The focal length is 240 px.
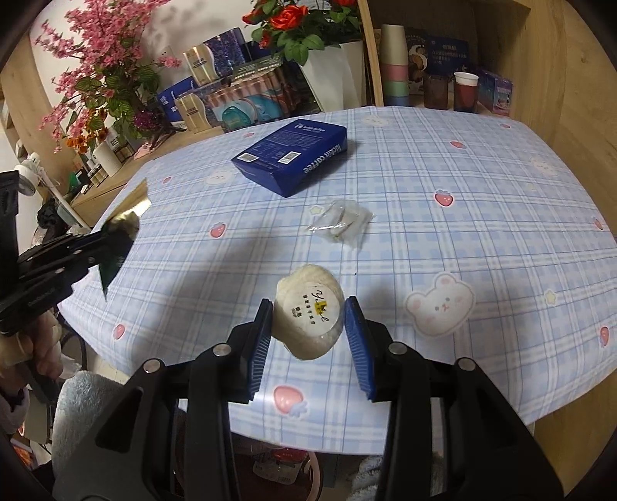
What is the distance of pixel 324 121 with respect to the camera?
1.517ft

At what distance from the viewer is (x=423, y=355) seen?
0.160 meters

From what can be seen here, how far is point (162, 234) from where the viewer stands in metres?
0.342

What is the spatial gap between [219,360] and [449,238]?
239mm

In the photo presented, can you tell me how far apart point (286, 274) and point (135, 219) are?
15.3 centimetres

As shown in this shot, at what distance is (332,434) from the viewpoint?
5.60 inches

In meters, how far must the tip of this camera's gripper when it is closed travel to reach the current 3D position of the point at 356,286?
0.095

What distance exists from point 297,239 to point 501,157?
375 millimetres

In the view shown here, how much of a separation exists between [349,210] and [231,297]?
161 millimetres

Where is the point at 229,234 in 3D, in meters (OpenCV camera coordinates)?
(-0.103, -0.016, 0.298)

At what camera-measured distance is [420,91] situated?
1.810 feet

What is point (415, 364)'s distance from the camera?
6.7cm

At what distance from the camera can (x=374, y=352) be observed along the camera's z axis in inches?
3.01

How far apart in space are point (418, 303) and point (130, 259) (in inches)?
16.95

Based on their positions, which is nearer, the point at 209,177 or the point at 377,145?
the point at 377,145

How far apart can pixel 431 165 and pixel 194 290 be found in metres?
0.360

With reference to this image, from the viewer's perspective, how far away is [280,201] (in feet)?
1.036

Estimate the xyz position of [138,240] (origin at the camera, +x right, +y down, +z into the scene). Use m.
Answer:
(-0.314, -0.012, 0.356)

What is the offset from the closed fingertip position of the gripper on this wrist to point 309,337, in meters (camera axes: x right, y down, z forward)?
(-0.001, 0.009, -0.016)

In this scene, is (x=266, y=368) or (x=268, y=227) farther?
(x=268, y=227)

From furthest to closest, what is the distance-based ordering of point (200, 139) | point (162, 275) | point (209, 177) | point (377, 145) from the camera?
point (200, 139) → point (209, 177) → point (377, 145) → point (162, 275)

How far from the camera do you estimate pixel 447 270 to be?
20.0 cm

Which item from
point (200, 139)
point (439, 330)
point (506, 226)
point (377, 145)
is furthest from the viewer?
point (200, 139)

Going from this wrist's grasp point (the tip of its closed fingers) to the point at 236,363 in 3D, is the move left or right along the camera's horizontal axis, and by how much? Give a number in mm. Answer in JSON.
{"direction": "left", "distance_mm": 27}

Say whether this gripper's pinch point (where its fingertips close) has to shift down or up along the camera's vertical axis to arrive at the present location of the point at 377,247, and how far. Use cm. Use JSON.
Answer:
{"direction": "up", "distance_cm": 3.6}

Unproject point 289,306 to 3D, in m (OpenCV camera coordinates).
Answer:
(-0.010, 0.030, 0.119)

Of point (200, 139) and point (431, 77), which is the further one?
point (200, 139)
